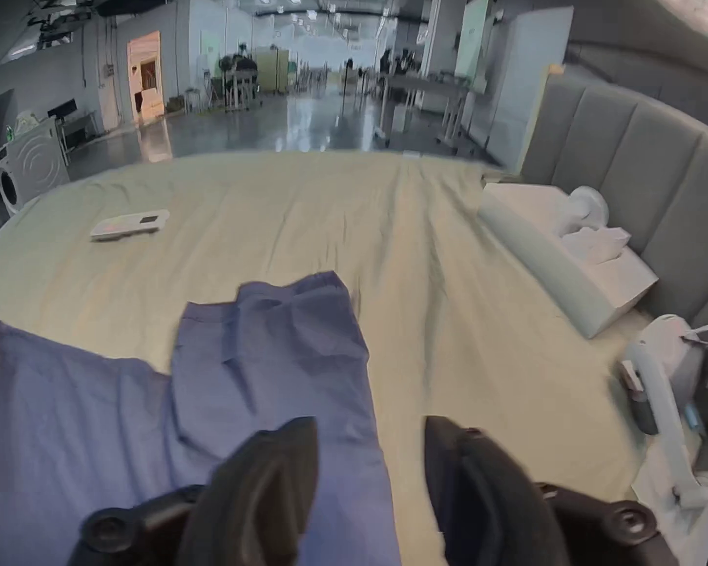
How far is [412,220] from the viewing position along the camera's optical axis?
0.416 meters

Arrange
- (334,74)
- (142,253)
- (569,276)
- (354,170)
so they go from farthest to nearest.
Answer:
(334,74) → (354,170) → (142,253) → (569,276)

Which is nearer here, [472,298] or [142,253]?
[472,298]

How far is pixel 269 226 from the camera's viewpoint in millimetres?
383

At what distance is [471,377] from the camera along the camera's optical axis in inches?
8.80

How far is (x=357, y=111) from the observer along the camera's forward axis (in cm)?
397.8

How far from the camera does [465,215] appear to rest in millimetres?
444

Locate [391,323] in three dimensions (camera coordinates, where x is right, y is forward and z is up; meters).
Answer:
(0.037, 0.266, -0.039)

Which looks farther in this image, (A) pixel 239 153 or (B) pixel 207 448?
(A) pixel 239 153

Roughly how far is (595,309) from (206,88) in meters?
6.843

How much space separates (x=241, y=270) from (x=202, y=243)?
0.094 meters

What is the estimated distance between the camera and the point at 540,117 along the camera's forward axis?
22.48 inches

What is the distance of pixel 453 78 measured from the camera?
7.891ft

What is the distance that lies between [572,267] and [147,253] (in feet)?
1.882

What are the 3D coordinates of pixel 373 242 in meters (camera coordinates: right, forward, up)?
(0.025, 0.365, 0.054)

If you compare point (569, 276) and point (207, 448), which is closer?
point (207, 448)

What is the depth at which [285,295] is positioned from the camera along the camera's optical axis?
250mm

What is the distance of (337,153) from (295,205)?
30.6 centimetres

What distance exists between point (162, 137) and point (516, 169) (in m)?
4.542

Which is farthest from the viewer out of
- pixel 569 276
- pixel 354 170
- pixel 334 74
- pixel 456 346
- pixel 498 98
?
pixel 334 74

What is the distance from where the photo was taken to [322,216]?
410 millimetres

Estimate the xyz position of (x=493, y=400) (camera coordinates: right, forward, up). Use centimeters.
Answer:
(12.1, 20.7, -10.1)

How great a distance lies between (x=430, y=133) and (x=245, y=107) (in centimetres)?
334.0
